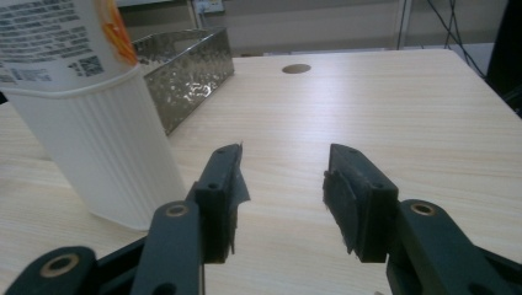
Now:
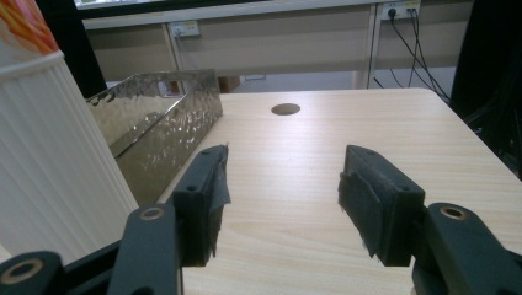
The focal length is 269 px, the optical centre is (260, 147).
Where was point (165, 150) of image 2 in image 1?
[174, 97]
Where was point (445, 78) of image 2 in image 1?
[481, 54]
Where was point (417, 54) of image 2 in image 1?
[452, 29]
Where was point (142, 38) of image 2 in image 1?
[168, 15]
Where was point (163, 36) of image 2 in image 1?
[188, 12]
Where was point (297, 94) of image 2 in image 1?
[310, 56]
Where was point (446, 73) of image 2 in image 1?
[482, 50]
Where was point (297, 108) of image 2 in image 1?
[308, 68]
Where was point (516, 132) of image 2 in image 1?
out of view
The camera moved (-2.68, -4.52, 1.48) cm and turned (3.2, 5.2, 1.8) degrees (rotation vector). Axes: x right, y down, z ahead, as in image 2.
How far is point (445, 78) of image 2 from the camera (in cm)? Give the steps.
Match in image 1: (481, 54)
Lens distortion: small
Without the rotation = (481, 54) rotated by (-3.2, -5.2, -1.8) degrees = (437, 70)
Shift in x = 437 - 445 = -8 px, too small to triangulate
Depth ≈ 151.6 cm
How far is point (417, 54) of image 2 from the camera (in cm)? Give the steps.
Match in image 1: (452, 29)
Lens distortion: small
Without the rotation = (452, 29) rotated by (-3.2, -5.2, -1.8) degrees = (410, 47)
Shift in x = 410 - 417 = -7 px, too small to triangulate
Depth ≈ 149.1 cm
